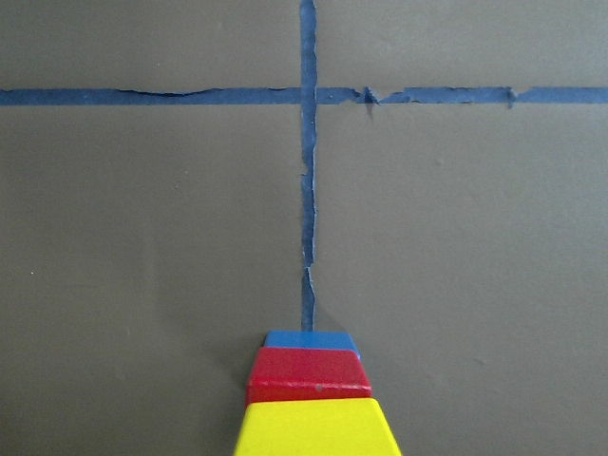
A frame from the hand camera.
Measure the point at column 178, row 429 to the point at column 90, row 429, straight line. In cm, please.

5.3 centimetres

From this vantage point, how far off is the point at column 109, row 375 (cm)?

27.2 centimetres

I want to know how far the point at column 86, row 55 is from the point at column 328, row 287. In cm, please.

20.2 centimetres

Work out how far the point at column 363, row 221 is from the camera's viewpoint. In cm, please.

27.2 centimetres

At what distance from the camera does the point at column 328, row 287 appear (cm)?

27.3 centimetres

